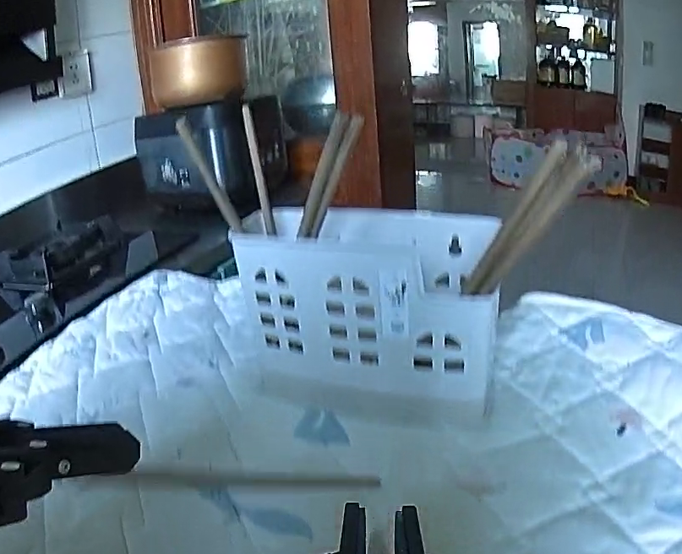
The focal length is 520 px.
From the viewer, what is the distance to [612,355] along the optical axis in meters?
0.419

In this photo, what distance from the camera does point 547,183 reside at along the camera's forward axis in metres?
0.257

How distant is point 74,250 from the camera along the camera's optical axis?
2.820ft

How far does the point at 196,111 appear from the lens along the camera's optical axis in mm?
986

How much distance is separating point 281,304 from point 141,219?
838mm

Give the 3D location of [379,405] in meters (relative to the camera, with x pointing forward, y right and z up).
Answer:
(0.386, 0.029, -0.097)

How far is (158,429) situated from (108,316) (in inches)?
10.71

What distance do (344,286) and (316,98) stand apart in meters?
0.970

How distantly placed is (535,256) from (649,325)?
2333 millimetres

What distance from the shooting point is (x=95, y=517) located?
314mm

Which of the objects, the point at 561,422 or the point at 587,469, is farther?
the point at 561,422

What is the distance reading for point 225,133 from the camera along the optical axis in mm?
998

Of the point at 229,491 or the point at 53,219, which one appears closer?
the point at 229,491

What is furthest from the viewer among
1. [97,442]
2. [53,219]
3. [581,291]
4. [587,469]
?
[581,291]

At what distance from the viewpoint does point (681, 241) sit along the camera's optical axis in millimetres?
2824

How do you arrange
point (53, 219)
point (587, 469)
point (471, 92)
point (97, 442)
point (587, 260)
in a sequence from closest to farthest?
point (97, 442) < point (587, 469) < point (53, 219) < point (587, 260) < point (471, 92)

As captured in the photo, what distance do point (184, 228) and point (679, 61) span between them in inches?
161.63

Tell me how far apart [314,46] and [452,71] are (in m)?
4.132

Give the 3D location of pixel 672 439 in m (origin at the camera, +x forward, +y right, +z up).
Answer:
(0.322, 0.251, -0.111)

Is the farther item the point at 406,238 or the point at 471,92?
the point at 471,92

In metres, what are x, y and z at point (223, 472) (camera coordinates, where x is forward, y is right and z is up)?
(0.348, -0.086, -0.137)

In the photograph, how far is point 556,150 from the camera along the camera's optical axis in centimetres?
24.1

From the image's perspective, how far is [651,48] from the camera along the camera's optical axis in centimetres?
338.0
